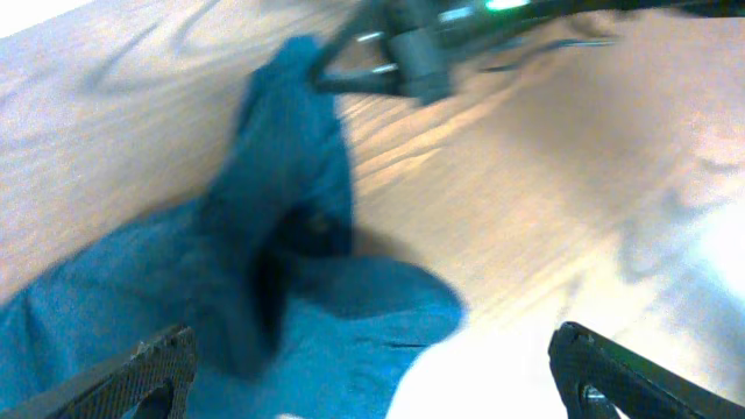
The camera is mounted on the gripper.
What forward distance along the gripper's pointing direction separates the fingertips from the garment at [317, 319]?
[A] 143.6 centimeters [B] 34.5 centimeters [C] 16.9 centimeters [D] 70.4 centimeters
[C]
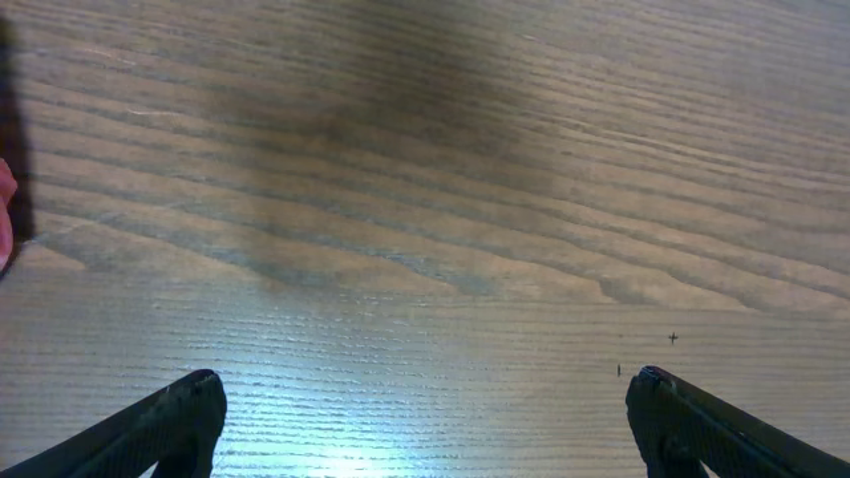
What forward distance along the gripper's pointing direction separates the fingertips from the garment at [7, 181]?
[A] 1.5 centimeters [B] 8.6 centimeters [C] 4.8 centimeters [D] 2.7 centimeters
[B]
